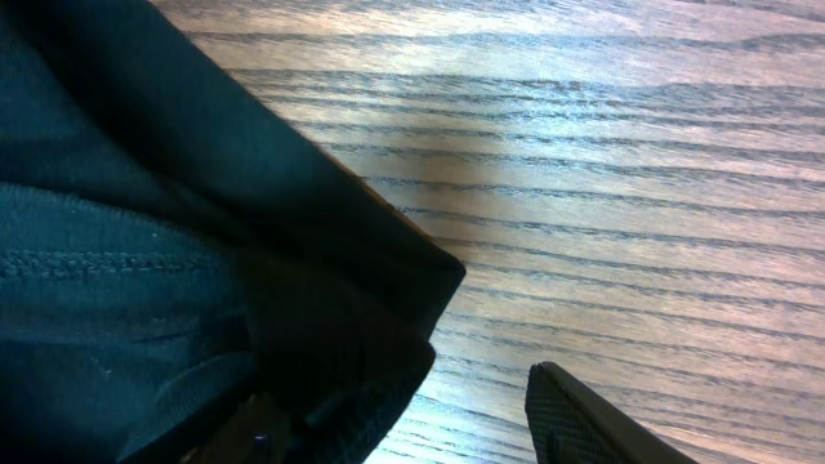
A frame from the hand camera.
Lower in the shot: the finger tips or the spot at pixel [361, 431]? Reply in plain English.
The spot at pixel [361, 431] is lower in the shot.
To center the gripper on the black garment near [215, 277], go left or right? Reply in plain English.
To line up with the black garment near [215, 277], the gripper must shift left.
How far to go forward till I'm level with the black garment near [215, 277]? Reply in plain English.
For the fingertips to be even with the black garment near [215, 277], the arm must advance 0.039 m.
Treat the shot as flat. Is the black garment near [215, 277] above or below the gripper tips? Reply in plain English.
The black garment near [215, 277] appears above the gripper tips in the shot.
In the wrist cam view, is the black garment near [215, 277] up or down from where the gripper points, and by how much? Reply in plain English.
Seen from the wrist camera, the black garment near [215, 277] sits off the gripper axis vertically, at 0.004 m up.
